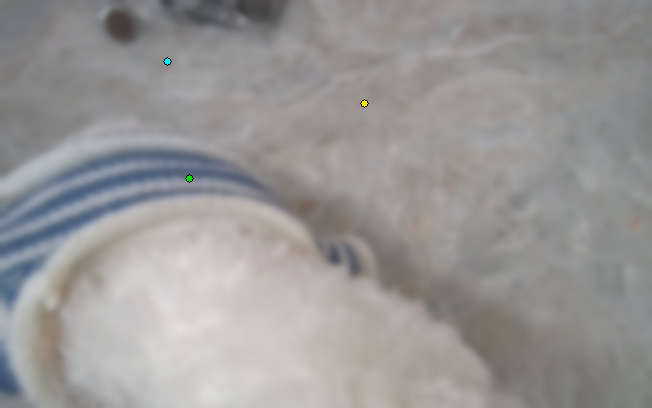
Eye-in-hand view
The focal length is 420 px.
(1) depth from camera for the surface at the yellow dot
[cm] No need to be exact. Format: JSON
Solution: {"estimate_cm": 37}
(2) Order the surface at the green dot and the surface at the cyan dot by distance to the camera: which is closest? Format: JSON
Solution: {"estimate": "surface at the green dot"}
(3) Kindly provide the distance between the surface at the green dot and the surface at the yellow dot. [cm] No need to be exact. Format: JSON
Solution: {"estimate_cm": 23}
